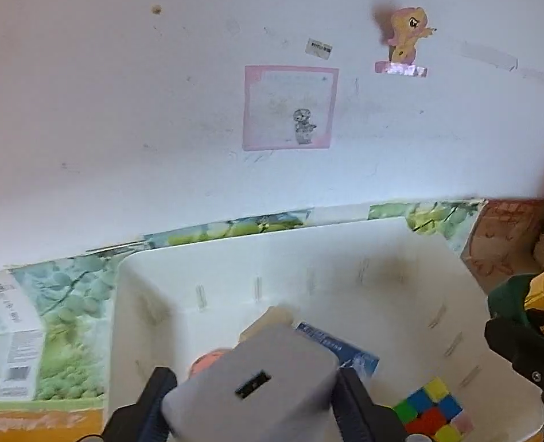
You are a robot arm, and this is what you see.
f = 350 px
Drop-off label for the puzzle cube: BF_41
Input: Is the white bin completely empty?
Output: No, it has items in it.
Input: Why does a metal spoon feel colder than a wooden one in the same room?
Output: Metal conducts heat away from your hand faster than wood does.
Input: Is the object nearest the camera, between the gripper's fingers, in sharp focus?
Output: No, it looks rather blurry.
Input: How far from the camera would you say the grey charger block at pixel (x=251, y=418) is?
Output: About 83 millimeters
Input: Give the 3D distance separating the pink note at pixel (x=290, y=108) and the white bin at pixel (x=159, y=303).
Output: About 225 millimeters
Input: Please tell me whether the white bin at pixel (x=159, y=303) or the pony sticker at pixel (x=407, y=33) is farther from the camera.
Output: The white bin
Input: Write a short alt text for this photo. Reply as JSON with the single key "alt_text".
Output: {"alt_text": "A gripper above a white bin holding a few small items, with stickers on the pale surface behind it"}
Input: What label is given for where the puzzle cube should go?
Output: BF_41
